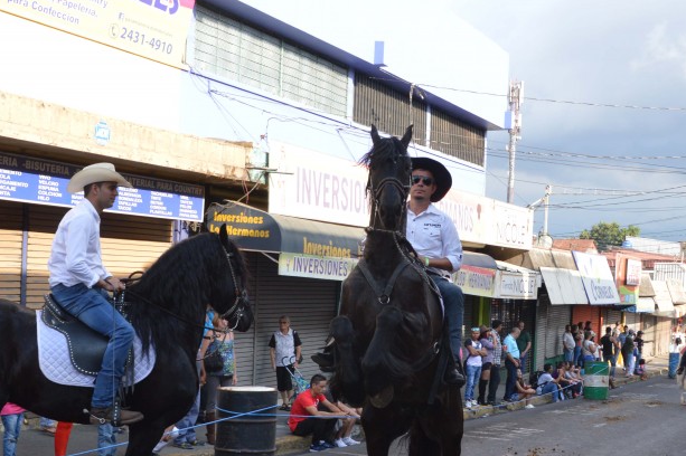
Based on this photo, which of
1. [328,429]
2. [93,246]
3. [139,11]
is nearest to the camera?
[93,246]

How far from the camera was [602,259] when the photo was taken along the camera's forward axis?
3361 centimetres

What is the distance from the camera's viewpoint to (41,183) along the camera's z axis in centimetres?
1201

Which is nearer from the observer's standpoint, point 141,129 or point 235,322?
point 235,322

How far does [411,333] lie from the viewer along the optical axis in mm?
5629

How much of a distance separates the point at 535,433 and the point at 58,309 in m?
11.0

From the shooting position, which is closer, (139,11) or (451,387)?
(451,387)

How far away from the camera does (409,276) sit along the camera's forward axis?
19.1 feet

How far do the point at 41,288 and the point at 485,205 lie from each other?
14.6 metres

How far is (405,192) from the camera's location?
230 inches

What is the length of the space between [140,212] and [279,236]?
2303 mm

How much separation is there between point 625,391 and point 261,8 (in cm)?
1636

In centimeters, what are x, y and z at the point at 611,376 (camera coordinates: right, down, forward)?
(892, 492, 2824)

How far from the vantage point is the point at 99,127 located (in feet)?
40.6

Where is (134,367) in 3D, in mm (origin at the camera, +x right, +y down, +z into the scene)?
(-1516, 1016, 6255)

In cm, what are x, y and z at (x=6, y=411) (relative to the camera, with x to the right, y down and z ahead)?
(-356, 195, 907)

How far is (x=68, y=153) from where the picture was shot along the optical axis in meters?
12.2

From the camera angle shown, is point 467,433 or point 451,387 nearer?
point 451,387

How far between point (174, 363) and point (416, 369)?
186 cm

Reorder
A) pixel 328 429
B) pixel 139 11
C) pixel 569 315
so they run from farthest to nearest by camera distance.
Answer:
pixel 569 315, pixel 139 11, pixel 328 429

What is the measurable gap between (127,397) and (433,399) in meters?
2.23

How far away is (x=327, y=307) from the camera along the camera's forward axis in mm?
19074

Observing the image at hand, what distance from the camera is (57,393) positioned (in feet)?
20.2
